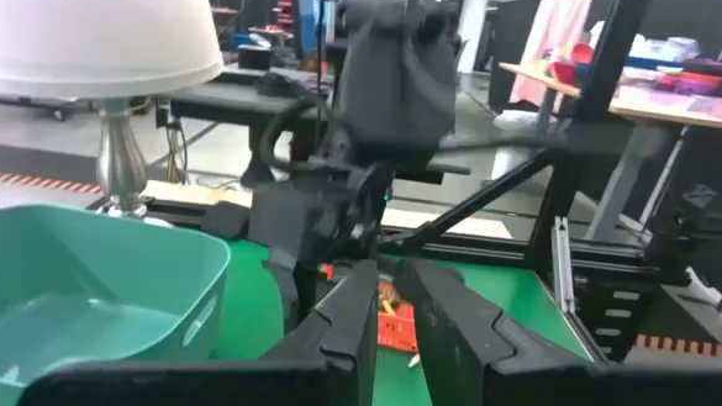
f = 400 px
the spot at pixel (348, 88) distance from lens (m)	0.210
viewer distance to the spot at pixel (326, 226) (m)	0.222
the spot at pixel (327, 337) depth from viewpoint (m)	0.065
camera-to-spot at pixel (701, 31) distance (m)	2.402
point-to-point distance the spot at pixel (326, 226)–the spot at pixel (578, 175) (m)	0.528
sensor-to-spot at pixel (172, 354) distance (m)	0.323
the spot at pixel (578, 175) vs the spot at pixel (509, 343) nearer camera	spot at pixel (509, 343)
